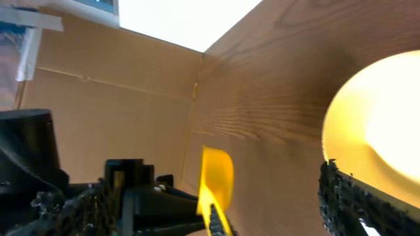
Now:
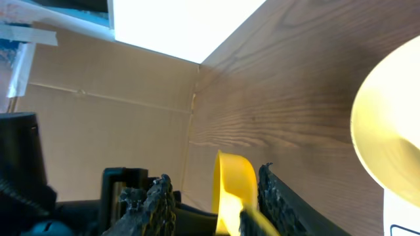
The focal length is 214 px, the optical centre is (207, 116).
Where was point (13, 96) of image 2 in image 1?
[22, 79]
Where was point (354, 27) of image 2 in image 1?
[344, 33]
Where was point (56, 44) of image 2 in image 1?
[61, 29]
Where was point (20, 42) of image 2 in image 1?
[26, 27]
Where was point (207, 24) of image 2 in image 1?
[210, 15]
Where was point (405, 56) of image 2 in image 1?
[369, 76]
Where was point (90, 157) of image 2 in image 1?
[95, 140]
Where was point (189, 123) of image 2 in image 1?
[190, 111]
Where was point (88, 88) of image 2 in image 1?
[93, 74]
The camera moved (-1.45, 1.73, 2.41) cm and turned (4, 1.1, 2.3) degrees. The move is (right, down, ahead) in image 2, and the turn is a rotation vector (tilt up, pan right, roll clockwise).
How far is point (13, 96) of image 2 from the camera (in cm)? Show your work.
Match in image 1: (22, 79)
Lens distortion: small
Without the rotation = (22, 79) rotated by (-4, -1.1, -2.3) degrees = (15, 101)
Shift in y = 101 - 96 = 5 px, too small to triangulate
Estimated depth ≈ 68.4 cm
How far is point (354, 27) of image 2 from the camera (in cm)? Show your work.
Match in image 1: (344, 33)
Lens distortion: small
Without the rotation = (344, 33) rotated by (-4, -1.1, -2.3) degrees = (332, 46)
Shift in x = 332 - 354 = -22 px
Pixels from centre = 332 - 207 = 125 px
Depth = (focal length * move right - pixels from centre * move ahead) / shift = (214 * (-1.45) - 125 * 2.41) / (-22) = (-310.3 - 301.25) / (-22) = -611.55 / (-22) = 27.8 cm
